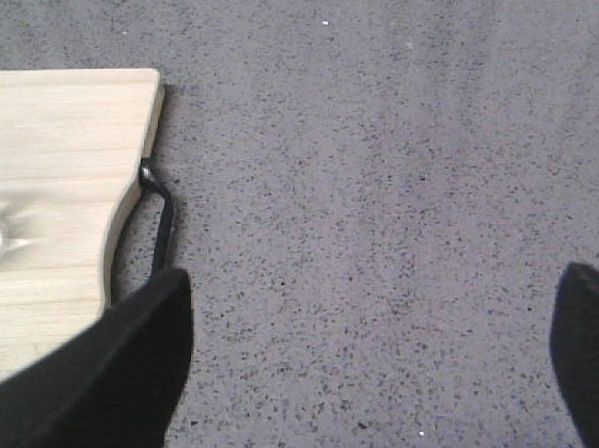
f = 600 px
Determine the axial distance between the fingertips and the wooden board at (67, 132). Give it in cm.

Approximately 24.1 cm.

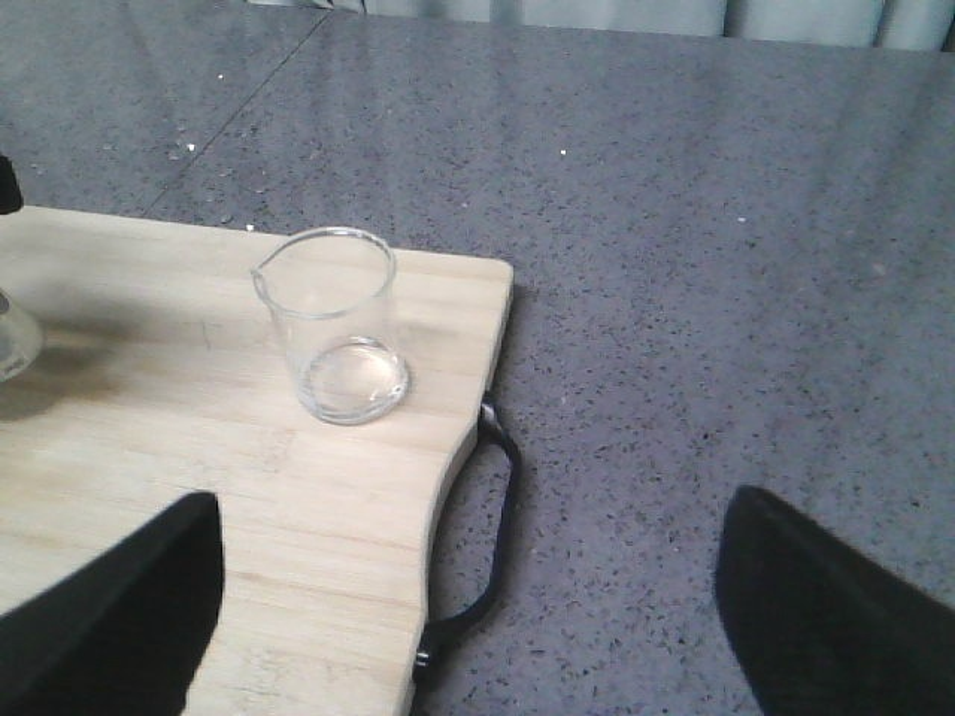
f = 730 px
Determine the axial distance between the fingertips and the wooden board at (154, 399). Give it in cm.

Approximately 16.5 cm.

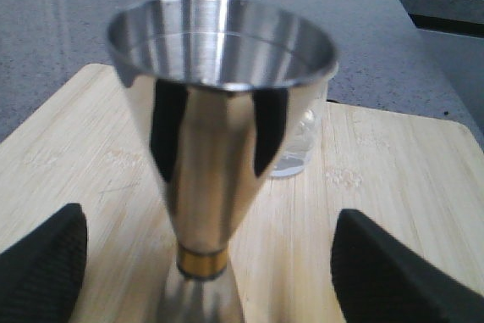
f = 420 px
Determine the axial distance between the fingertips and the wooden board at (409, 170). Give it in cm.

Approximately 11.8 cm.

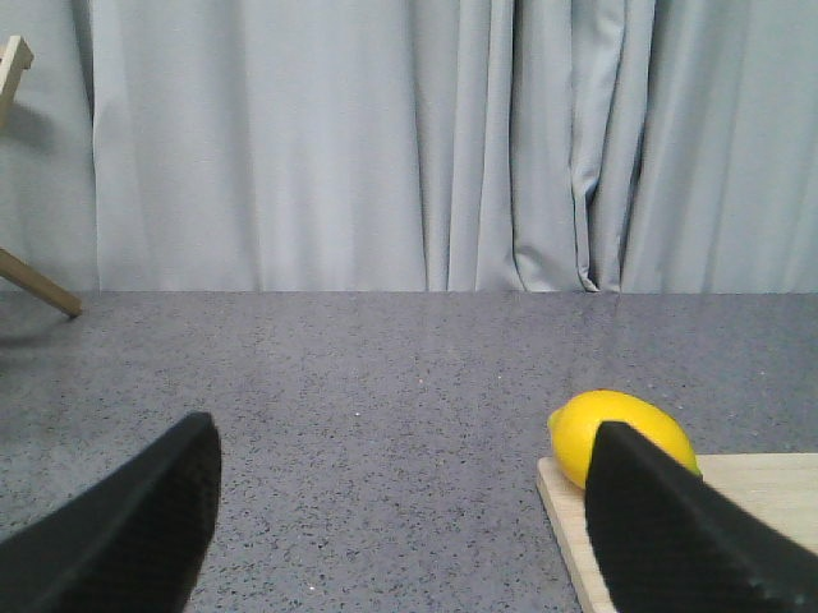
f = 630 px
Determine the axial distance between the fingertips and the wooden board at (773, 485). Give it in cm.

Approximately 24.5 cm.

